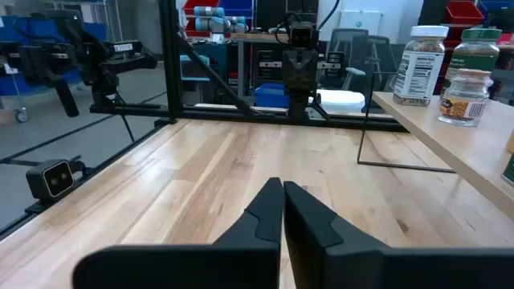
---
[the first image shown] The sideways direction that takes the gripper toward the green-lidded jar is right.
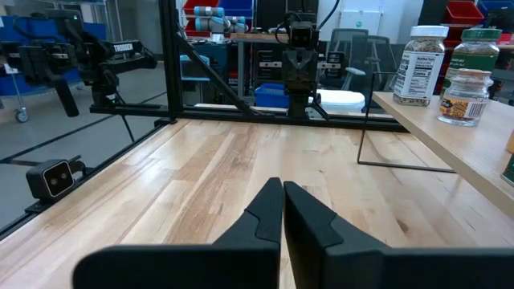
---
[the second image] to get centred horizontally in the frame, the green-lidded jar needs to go left.
